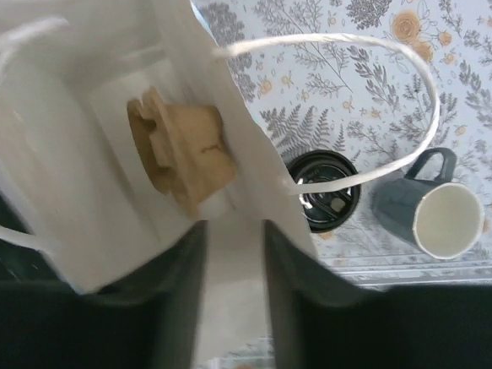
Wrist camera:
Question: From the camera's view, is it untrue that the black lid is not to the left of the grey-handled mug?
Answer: yes

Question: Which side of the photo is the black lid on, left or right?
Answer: right

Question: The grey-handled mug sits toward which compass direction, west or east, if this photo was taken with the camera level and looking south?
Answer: west

